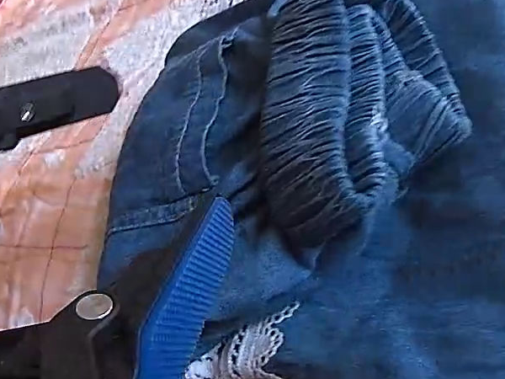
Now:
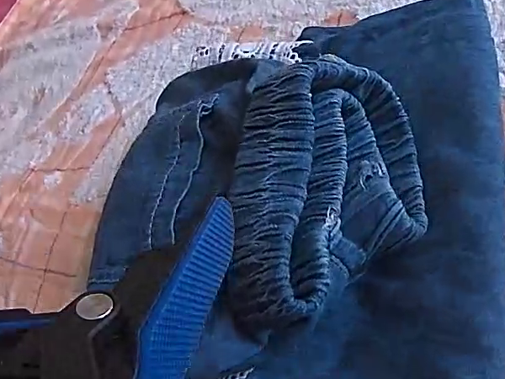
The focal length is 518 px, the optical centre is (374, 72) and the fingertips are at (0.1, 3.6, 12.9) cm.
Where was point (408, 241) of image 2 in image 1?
[455, 142]
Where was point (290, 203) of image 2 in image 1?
[336, 101]
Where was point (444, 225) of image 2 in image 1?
[487, 128]
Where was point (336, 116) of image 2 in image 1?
[367, 27]
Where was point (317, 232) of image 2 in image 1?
[366, 129]
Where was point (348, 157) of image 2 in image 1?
[383, 67]
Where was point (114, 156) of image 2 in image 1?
[119, 122]
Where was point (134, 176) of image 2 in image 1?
[152, 120]
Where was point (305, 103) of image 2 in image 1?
[338, 8]
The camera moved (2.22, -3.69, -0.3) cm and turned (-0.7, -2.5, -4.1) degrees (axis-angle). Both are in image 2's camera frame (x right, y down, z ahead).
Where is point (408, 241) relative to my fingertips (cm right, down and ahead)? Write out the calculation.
Match in image 1: (455, 142)
Lens distortion: small
Without the rotation = (455, 142) rotated by (0.7, 2.5, 4.1) degrees = (473, 143)
Disparity in y = 143 - 241 = -98 px
Pixels from centre = 143 - 72 = 71 px
Depth = (focal length * move down - pixels from centre * move ahead) / disparity = (518 * (-3.69) - 71 * (-0.3)) / (-98) = (-1911.42 - (-21.3)) / (-98) = -1890.12 / (-98) = 19.3 cm
Right of the camera ≈ 1.3 cm
Down from the camera ≈ 6.6 cm
Offset = (right, down, depth) - fingertips = (1.3, 6.6, 19.3) - (0.1, 3.6, 12.9) = (1.2, 3.0, 6.4) cm
Is that point where the fingertips would close? no
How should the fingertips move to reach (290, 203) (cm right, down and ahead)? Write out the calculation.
Match in image 1: (336, 101)
Lens distortion: small
Without the rotation = (336, 101) rotated by (0.7, 2.5, 4.1) degrees = (357, 93)
Disparity in y = 93 - 203 = -110 px
Pixels from centre = 93 - 72 = 21 px
Depth = (focal length * move down - pixels from centre * move ahead) / disparity = (518 * (-3.69) - 21 * (-0.3)) / (-110) = (-1911.42 - (-6.3)) / (-110) = -1905.12 / (-110) = 17.3 cm
Right of the camera ≈ -2.9 cm
Down from the camera ≈ 4.5 cm
Offset = (right, down, depth) - fingertips = (-2.9, 4.5, 17.3) - (0.1, 3.6, 12.9) = (-3.0, 0.9, 4.4) cm
Is that point where the fingertips would close? no
